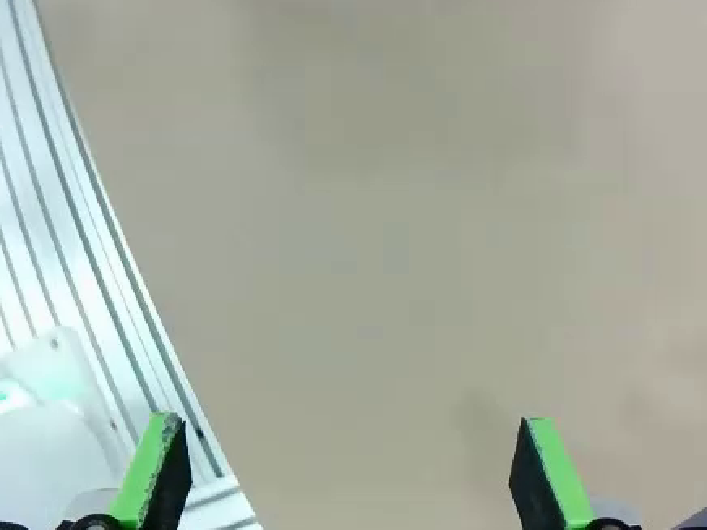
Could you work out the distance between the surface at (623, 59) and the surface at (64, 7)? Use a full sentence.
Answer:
In the real scene, the surface at (623, 59) and the surface at (64, 7) are separated by 36.7 centimeters, point to point.
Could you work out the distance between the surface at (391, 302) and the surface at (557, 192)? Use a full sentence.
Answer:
In the real scene, the surface at (391, 302) and the surface at (557, 192) are separated by 10.8 centimeters, point to point.
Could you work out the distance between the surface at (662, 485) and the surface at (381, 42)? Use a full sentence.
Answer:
In the real scene, the surface at (662, 485) and the surface at (381, 42) are separated by 30.3 centimeters, point to point.
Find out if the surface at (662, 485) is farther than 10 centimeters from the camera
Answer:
Yes
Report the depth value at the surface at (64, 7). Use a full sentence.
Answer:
The distance between the lens and the surface at (64, 7) is 34.7 centimeters.
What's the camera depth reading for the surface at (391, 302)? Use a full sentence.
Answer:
The depth of the surface at (391, 302) is 31.2 centimeters.
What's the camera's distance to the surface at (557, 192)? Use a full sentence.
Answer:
The distance from the camera to the surface at (557, 192) comes out to 30.4 centimeters.
